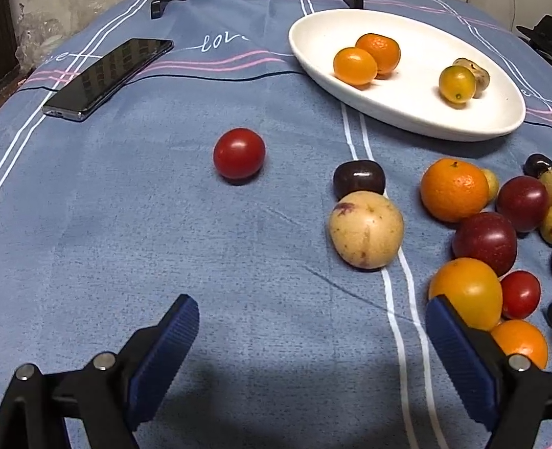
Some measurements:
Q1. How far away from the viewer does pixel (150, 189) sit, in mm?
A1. 191mm from the camera.

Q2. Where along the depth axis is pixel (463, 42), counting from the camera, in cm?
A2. Looks like 30.1cm.

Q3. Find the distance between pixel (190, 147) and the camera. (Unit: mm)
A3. 214mm from the camera.

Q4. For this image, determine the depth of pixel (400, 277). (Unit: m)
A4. The camera is 0.160m from pixel (400, 277).

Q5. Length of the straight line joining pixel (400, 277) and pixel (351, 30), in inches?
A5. approx 12.2in

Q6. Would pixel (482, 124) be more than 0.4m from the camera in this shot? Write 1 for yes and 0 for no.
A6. 0

